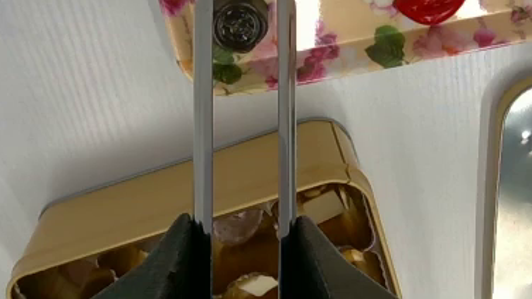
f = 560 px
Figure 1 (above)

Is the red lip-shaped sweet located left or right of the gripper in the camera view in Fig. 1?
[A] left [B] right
[B]
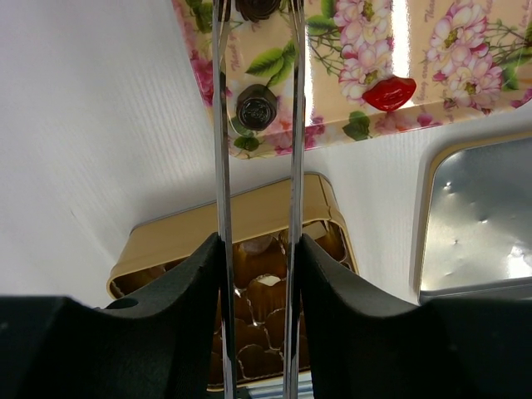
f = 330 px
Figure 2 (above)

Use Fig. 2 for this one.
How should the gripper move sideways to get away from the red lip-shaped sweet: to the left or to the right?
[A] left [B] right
[A]
